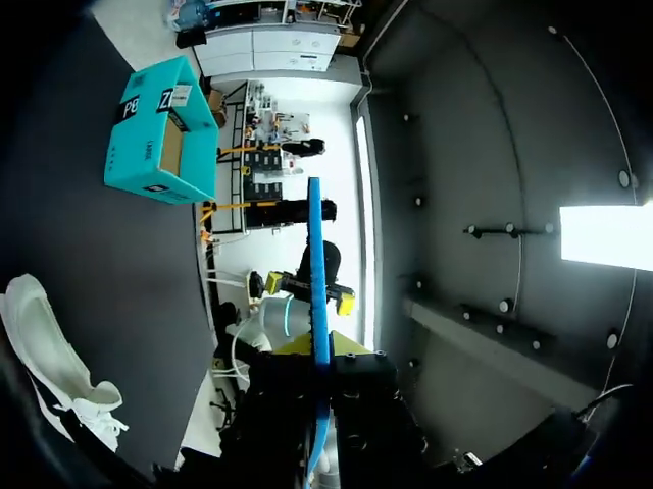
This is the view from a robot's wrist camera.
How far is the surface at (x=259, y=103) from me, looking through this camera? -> 267.2cm
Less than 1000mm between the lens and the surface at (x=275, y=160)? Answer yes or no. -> no
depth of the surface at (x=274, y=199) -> 269.5cm
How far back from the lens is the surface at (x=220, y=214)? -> 289.8cm
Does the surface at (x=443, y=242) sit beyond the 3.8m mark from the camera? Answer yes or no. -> no
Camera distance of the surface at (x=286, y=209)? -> 240.8cm
